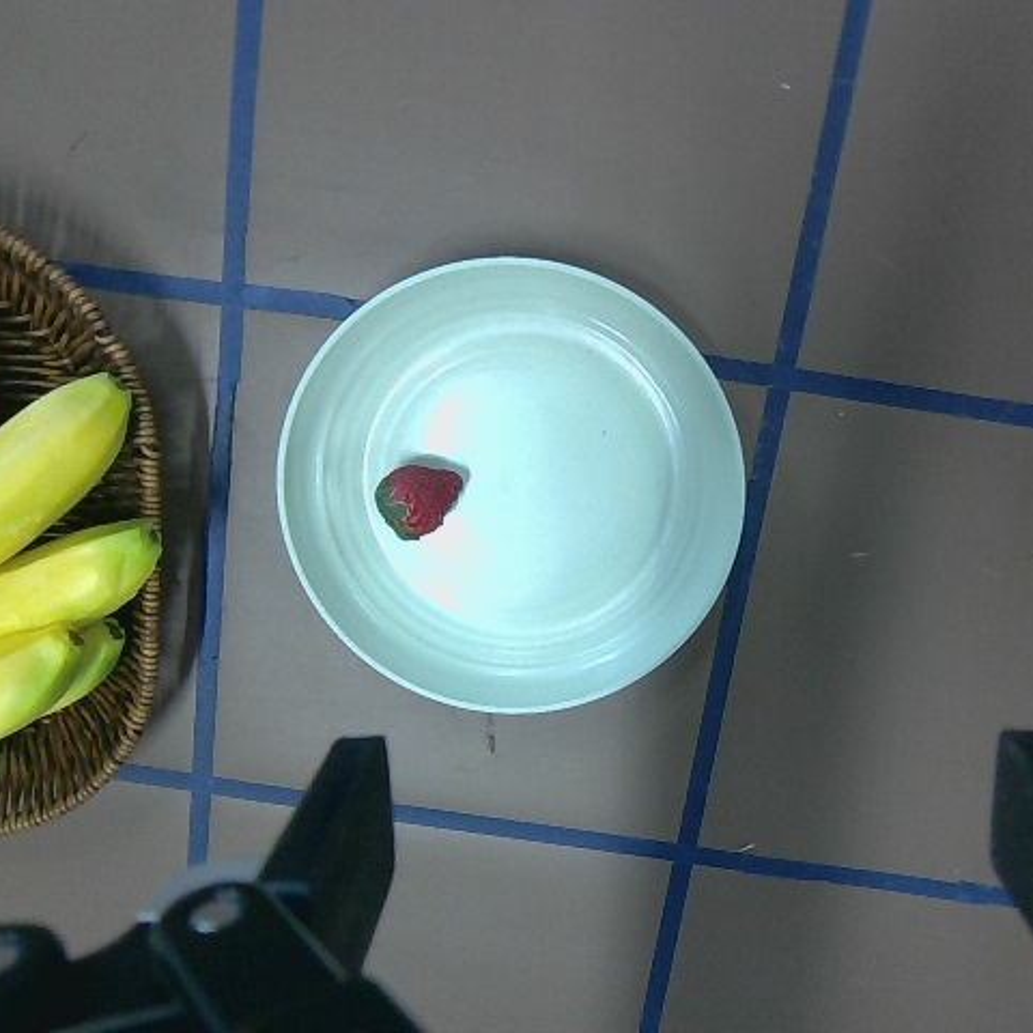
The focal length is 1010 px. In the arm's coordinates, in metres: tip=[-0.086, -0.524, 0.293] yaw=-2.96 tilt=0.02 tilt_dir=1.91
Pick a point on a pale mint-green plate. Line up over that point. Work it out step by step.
Pale mint-green plate: at (526, 375)
Spot straight below the gripper: (656, 453)
Offset right in the picture ≈ -0.056 m
Offset up in the picture ≈ 0.035 m
Picture right, in the arm's axes = (cos(yaw), sin(yaw)) = (cos(-2.96), sin(-2.96)) = (-0.984, -0.181)
Picture up, in the arm's axes = (-sin(yaw), cos(yaw)) = (0.181, -0.984)
Move = offset right * picture right + offset up * picture up = -0.056 * (-0.984, -0.181) + 0.035 * (0.181, -0.984) = (0.061, -0.024) m
Goal = tip + move = (-0.086, -0.524) + (0.061, -0.024) = (-0.025, -0.548) m
Length of the move = sqrt(0.061^2 + (-0.024)^2) = 0.066 m
Lined up before moving (within 0.02 m)? 0.066 >= 0.02, so no
